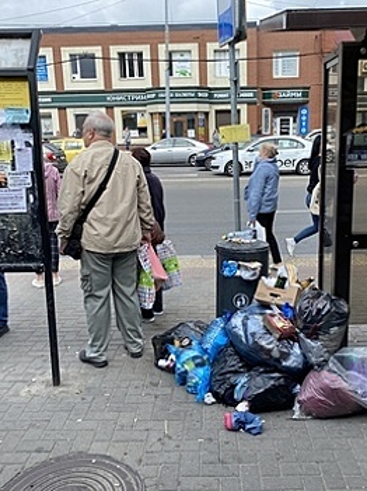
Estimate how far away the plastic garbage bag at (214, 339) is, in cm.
377.7
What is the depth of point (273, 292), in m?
3.854
